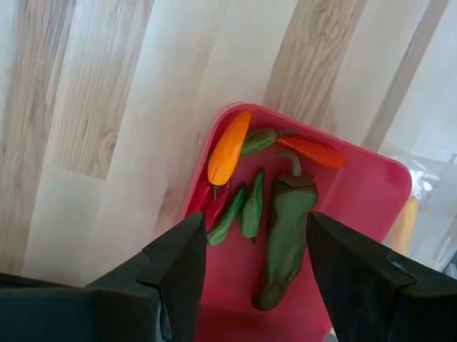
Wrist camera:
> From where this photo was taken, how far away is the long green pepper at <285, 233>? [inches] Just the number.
8.6
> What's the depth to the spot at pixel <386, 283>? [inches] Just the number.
2.4
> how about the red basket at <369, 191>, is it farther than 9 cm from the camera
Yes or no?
yes
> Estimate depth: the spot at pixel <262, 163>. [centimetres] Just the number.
23.5
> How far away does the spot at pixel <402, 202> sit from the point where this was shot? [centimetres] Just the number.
18.6
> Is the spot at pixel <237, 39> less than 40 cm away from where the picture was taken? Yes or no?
yes
